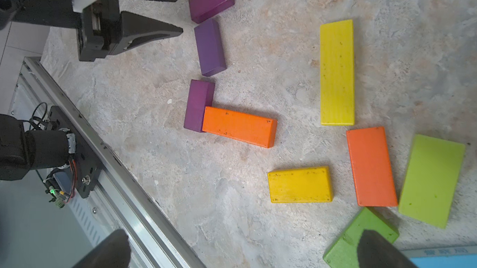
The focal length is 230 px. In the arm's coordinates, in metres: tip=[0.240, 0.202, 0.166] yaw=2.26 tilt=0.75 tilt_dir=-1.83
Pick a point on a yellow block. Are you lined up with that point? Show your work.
Yellow block: at (296, 185)
Spot straight below the gripper: (318, 182)
Error right in the picture ≈ -0.022 m
Error up in the picture ≈ -0.004 m
Picture right, in the arm's axes = (cos(yaw), sin(yaw)) = (cos(2.26), sin(2.26)) = (-0.636, 0.772)
Picture up, in the arm's axes = (-sin(yaw), cos(yaw)) = (-0.772, -0.636)
Move = error right × picture right + error up × picture up = -0.022 × (-0.636, 0.772) + (-0.004) × (-0.772, -0.636) = (0.017, -0.014) m
New position = tip + move = (0.240, 0.202) + (0.017, -0.014) = (0.257, 0.188) m
Length of the move = √(0.017² + (-0.014)²) = 0.022 m
Lined up (within 0.02 m)? 0.022 ≥ 0.02, so no
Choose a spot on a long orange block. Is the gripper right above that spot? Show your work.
Long orange block: at (245, 127)
Spot straight below the gripper: (318, 182)
Error right in the picture ≈ -0.078 m
Error up in the picture ≈ 0.049 m
Picture right, in the arm's axes = (cos(yaw), sin(yaw)) = (cos(2.26), sin(2.26)) = (-0.636, 0.772)
Picture up, in the arm's axes = (-sin(yaw), cos(yaw)) = (-0.772, -0.636)
Move = error right × picture right + error up × picture up = -0.078 × (-0.636, 0.772) + 0.049 × (-0.772, -0.636) = (0.012, -0.091) m
New position = tip + move = (0.240, 0.202) + (0.012, -0.091) = (0.252, 0.111) m
Length of the move = √(0.012² + (-0.091)²) = 0.092 m
Lined up (within 0.02 m)? 0.092 ≥ 0.02, so no
